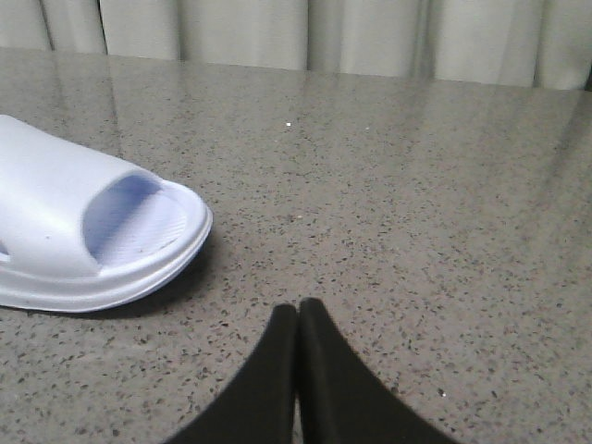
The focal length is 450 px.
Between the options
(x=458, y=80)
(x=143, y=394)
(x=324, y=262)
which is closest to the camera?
(x=143, y=394)

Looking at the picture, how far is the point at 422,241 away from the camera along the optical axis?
0.873 feet

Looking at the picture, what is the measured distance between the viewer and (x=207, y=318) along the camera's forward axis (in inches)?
8.03

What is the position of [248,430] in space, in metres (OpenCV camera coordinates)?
(-0.007, 0.031, 0.064)

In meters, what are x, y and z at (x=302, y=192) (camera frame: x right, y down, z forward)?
(0.002, -0.013, 0.309)

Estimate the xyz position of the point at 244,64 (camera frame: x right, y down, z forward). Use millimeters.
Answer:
(-74, -199, 611)

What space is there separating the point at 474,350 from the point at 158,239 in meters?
0.154

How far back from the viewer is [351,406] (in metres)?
0.071

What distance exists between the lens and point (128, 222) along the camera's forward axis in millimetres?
233

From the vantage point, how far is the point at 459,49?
0.586 m

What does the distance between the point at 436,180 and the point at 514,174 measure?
0.068 metres

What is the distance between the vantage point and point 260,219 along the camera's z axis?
277mm

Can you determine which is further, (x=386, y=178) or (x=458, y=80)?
(x=458, y=80)

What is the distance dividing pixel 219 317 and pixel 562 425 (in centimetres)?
14.1

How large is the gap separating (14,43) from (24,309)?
55.1 centimetres

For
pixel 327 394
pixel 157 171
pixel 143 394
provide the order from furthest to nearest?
pixel 157 171 → pixel 143 394 → pixel 327 394

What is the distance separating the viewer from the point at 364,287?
22.7cm

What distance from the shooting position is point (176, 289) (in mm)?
220

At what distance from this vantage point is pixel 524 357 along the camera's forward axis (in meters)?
0.194

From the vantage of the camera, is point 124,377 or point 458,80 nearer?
point 124,377

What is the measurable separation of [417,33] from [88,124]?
16.40 inches

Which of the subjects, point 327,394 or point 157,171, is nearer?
point 327,394

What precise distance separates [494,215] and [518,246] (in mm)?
34
